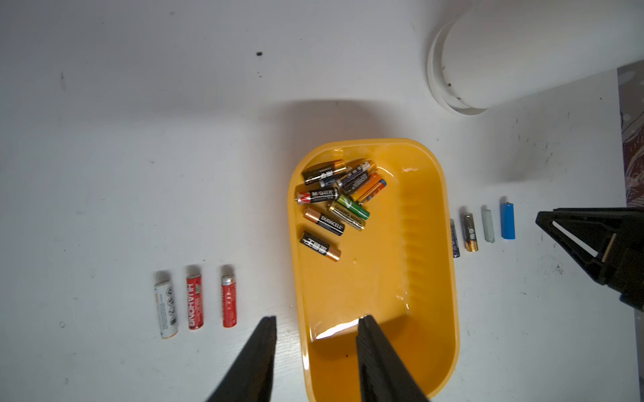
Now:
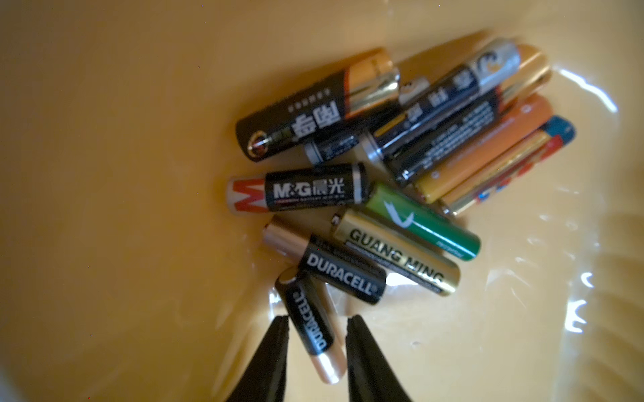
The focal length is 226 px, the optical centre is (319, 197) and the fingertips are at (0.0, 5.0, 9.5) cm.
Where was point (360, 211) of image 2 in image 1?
[336, 202]
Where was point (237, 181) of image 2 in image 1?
[300, 191]
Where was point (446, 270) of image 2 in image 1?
[361, 222]
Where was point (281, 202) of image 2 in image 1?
[314, 197]
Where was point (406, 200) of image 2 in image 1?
[348, 199]
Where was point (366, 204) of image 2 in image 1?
[337, 199]
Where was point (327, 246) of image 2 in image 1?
[326, 214]
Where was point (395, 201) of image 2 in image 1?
[345, 199]
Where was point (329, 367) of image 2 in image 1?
[333, 256]
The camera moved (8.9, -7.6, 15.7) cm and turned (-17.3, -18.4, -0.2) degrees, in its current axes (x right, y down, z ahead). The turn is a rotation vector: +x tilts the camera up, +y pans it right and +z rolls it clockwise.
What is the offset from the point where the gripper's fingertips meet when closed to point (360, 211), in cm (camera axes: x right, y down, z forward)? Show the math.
In image 1: (336, 202)
Lens distortion: small
With the camera's turn undone = (336, 202) rotated by (17.3, 18.4, 0.2) degrees = (417, 129)
Parallax in y = 129 - 211 = -82 px
Pixels from centre = 129 - 197 = -68 px
Depth = (focal length * move down - pixels from centre * move ahead) / parallax = (226 * (-7.6) - (-68) * 15.7) / (-82) = (-1717.6 - (-1067.6)) / (-82) = -650 / (-82) = 7.9 cm
Right of the camera = (x - centre x) * depth / focal length = (360 - 319) * 7.9 / 226 = 1.4 cm
Down from the camera = (y - centre y) * depth / focal length = (211 - 197) * 7.9 / 226 = 0.5 cm
Offset = (right, down, depth) - fingertips = (1.4, 0.5, 7.9) - (0.0, 5.0, 9.5) = (1.4, -4.5, -1.6) cm
Between the fingers? no
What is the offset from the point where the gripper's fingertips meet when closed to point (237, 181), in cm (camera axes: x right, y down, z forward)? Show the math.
In image 1: (300, 191)
Lens distortion: small
With the camera's turn undone = (300, 191) rotated by (17.3, 18.4, 0.2) degrees = (375, 118)
Parallax in x = 375 - 237 = 138 px
Pixels from centre = 375 - 319 = 56 px
Depth = (focal length * move right - pixels from centre * move ahead) / parallax = (226 * 8.9 - 56 * 15.7) / 138 = (2011.4 - 879.2) / 138 = 1132.2 / 138 = 8.2 cm
Right of the camera = (x - centre x) * depth / focal length = (237 - 319) * 8.2 / 226 = -3.0 cm
Down from the camera = (y - centre y) * depth / focal length = (181 - 197) * 8.2 / 226 = -0.6 cm
Offset = (right, down, depth) - fingertips = (-3.0, -0.6, 8.2) - (0.0, 5.0, 9.5) = (-3.0, -5.6, -1.3) cm
Between the fingers? no
